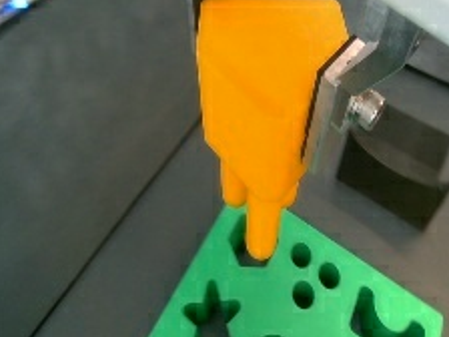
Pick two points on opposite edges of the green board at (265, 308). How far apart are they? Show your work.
Physical size: about 25.9 cm
Opposite edges: (165, 308), (433, 308)
Size in pixels = 433 - 165 = 268 px
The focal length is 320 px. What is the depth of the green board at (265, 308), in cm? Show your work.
Depth = focal length * physical size / size in pixels = 320 * 25.9 / 268 = 30.9 cm
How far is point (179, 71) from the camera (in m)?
0.469
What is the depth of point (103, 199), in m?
0.394
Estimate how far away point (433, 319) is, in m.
0.294
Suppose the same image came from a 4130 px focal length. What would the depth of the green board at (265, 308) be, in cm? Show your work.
Depth = focal length * physical size / size in pixels = 4130 * 25.9 / 268 = 399.1 cm
